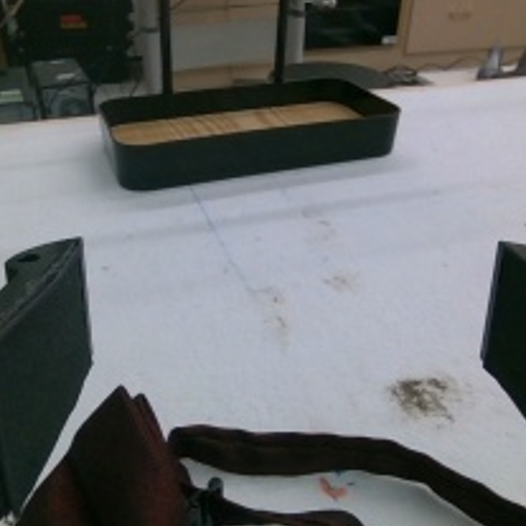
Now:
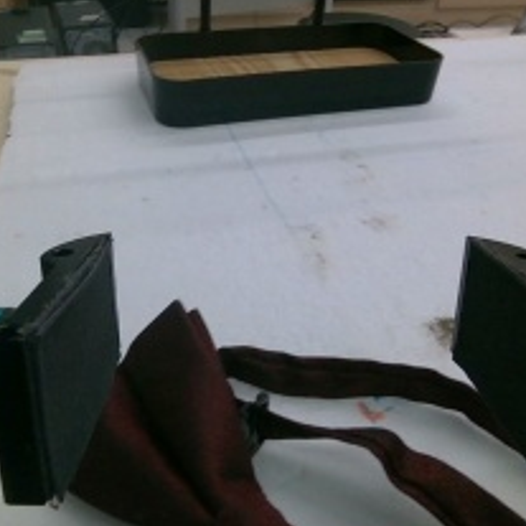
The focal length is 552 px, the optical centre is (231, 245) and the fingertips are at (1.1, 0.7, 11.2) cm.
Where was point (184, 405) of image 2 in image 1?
[131, 498]
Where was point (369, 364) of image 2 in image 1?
[328, 438]
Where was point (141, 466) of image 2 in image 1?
out of view
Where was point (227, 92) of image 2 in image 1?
[190, 154]
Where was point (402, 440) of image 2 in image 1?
[361, 522]
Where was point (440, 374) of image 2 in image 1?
[401, 445]
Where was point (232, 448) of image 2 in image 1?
out of view
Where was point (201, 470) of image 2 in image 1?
out of view
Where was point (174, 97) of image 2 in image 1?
[135, 161]
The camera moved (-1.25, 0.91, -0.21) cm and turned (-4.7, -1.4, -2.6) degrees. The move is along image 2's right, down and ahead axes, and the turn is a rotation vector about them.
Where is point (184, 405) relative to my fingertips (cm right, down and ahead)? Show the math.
In image 1: (131, 498)
Lens distortion: small
Corrected for the turn = (131, 498) rotated by (4.7, 1.4, 2.6) degrees = (138, 440)
Disparity in x = 138 - 184 = -46 px
Pixels from centre = 138 - 231 = -93 px
Depth = (focal length × move right - pixels from centre × move ahead) / disparity = (552 × (-1.25) - (-93) × (-0.21)) / (-46) = (-690 - 19.53) / (-46) = -709.53 / (-46) = 15.4 cm
Right of the camera = (x - centre x) × depth / focal length = (184 - 231) × 15.4 / 552 = -1.3 cm
Down from the camera = (y - centre y) × depth / focal length = (405 - 245) × 15.4 / 552 = 4.5 cm
Offset = (right, down, depth) - fingertips = (-1.3, 4.5, 15.4) - (1.1, 0.7, 11.2) = (-2.4, 3.8, 4.2) cm
Would closing now pinch that exact spot? no
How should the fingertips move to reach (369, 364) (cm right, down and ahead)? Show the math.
In image 1: (328, 438)
Lens distortion: small
Corrected for the turn = (328, 438) rotated by (4.7, 1.4, 2.6) degrees = (332, 394)
Disparity in x = 332 - 369 = -37 px
Pixels from centre = 332 - 231 = 101 px
Depth = (focal length × move right - pixels from centre × move ahead) / disparity = (552 × (-1.25) - 101 × (-0.21)) / (-37) = (-690 - (-21.21)) / (-37) = -668.79 / (-37) = 18.1 cm
Right of the camera = (x - centre x) × depth / focal length = (369 - 231) × 18.1 / 552 = 4.5 cm
Down from the camera = (y - centre y) × depth / focal length = (364 - 245) × 18.1 / 552 = 3.9 cm
Offset = (right, down, depth) - fingertips = (4.5, 3.9, 18.1) - (1.1, 0.7, 11.2) = (3.4, 3.2, 6.9) cm
Would closing now pinch that exact spot? no
